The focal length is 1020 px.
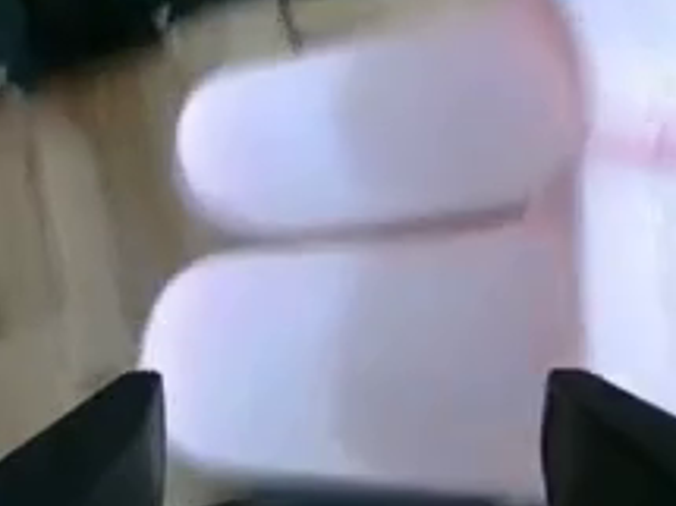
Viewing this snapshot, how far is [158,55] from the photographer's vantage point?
24.80 inches

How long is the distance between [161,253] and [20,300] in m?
0.08

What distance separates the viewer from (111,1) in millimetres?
608

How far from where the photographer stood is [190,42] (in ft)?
2.07

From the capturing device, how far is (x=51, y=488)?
0.08m

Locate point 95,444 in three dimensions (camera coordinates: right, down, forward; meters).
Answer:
(-0.020, 0.016, 0.084)

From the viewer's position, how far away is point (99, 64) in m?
0.64

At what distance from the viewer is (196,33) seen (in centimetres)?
63.4

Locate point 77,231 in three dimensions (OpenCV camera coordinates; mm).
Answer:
(-149, -13, 573)

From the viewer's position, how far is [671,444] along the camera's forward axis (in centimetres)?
8.8

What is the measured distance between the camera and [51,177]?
596 mm

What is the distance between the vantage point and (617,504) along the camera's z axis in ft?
0.30

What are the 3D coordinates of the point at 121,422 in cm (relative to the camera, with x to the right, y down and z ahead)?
(-1.9, 1.5, 9.0)
